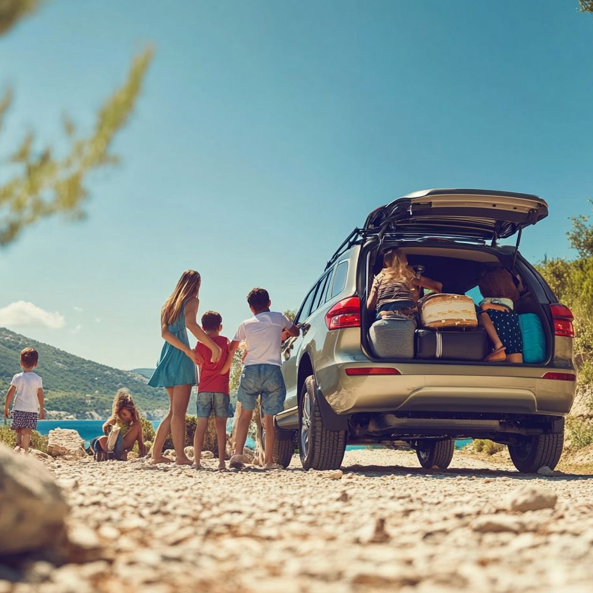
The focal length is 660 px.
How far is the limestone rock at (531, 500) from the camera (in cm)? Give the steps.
Opposite edges: (505, 501), (556, 494)
Physical size ≈ 25.3 cm
Size in pixels = sqrt((556 - 505)^2 + (501 - 494)^2) = 51 px
Distance = focal length * physical size / size in pixels = 660 * 25.3 / 51 = 327.4 cm
